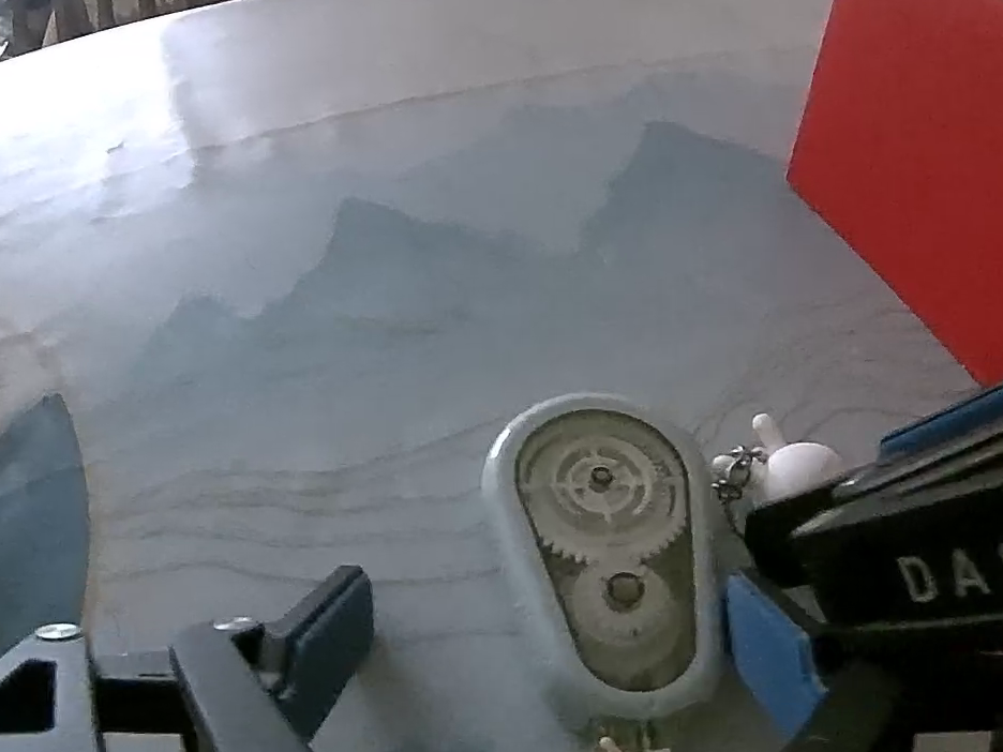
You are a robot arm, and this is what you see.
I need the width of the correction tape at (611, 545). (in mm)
Measured across, the correction tape at (611, 545) comes to 44 millimeters.
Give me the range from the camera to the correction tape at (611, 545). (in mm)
Relative to the camera, the correction tape at (611, 545) sits at a depth of 156 millimeters.
